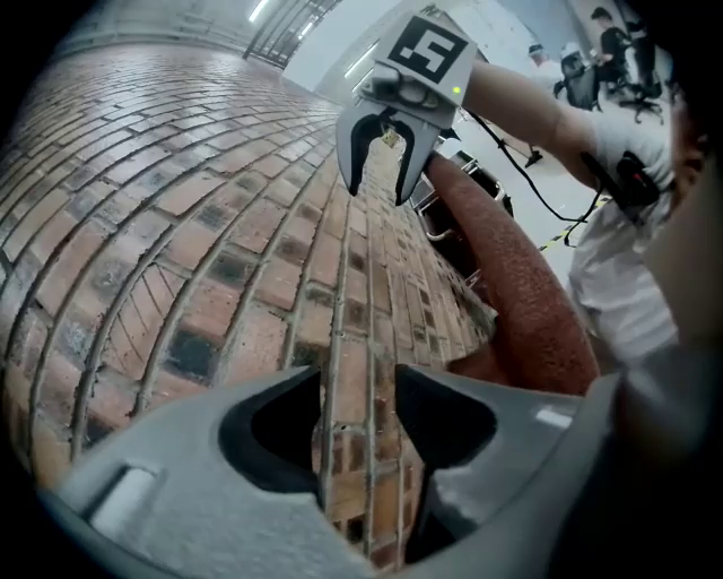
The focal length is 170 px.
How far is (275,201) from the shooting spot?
262 mm

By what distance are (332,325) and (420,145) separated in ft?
0.799

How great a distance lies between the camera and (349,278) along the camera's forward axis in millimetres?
299

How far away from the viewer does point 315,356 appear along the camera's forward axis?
192 mm

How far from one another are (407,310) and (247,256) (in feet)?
1.065

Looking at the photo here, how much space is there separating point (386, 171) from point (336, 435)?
56.24 inches

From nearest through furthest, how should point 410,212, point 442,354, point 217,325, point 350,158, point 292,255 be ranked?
1. point 217,325
2. point 350,158
3. point 292,255
4. point 442,354
5. point 410,212

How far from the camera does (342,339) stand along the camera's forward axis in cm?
23.0

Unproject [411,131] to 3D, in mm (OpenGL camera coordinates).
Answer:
(53, 163, -138)

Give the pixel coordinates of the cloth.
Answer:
(531, 305)

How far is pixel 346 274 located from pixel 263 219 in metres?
0.161

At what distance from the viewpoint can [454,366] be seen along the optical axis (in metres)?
0.409

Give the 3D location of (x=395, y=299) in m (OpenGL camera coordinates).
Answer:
(0.077, -0.026, -0.368)

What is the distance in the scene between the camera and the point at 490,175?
0.601m

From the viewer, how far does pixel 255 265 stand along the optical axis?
0.631 ft

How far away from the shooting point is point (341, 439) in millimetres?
157

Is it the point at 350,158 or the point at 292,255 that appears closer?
the point at 350,158

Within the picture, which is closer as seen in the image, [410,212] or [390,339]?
[390,339]
